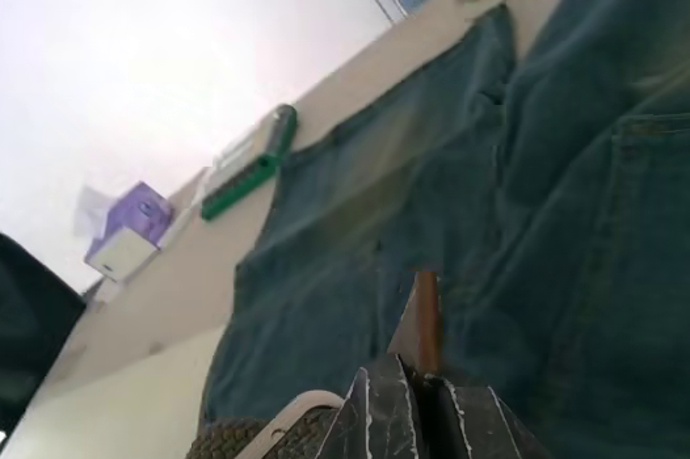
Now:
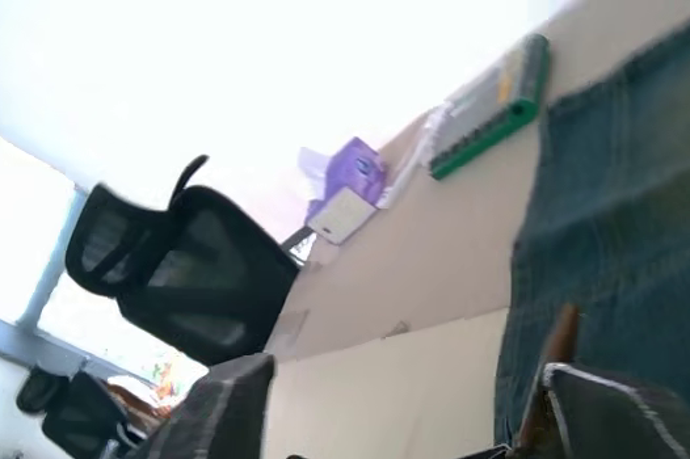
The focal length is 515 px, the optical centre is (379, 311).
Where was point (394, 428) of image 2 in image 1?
[135, 435]
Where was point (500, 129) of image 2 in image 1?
[252, 177]
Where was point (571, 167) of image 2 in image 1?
[289, 207]
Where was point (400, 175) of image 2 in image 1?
[179, 217]
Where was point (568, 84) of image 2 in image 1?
[300, 144]
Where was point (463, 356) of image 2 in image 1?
[196, 363]
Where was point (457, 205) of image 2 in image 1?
[217, 241]
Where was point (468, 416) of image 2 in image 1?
[191, 411]
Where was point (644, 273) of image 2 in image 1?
[309, 281]
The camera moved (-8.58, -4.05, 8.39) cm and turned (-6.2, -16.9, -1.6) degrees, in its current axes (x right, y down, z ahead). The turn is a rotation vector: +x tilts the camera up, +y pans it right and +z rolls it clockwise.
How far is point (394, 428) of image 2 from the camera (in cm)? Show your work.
In image 1: (135, 435)
Lens distortion: small
With the camera's turn undone = (135, 435) rotated by (6.2, 16.9, 1.6) degrees = (303, 365)
Shift in x = 303 − 394 = -91 px
Pixels from centre = 303 − 379 = -76 px
Depth = (focal length × move right − pixels from centre × move ahead) / shift = (515 × (-8.58) − (-76) × 8.39) / (-91) = (-4418.7 − (-637.64)) / (-91) = -3781.06 / (-91) = 41.6 cm
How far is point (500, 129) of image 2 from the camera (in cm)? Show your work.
In image 1: (252, 177)
Lens distortion: small
With the camera's turn undone = (252, 177) rotated by (6.2, 16.9, 1.6) degrees = (409, 118)
Shift in x = 409 − 500 = -91 px
Pixels from centre = 409 − 379 = 30 px
Depth = (focal length × move right − pixels from centre × move ahead) / shift = (515 × (-8.58) − 30 × 8.39) / (-91) = (-4418.7 − 251.7) / (-91) = -4670.4 / (-91) = 51.3 cm
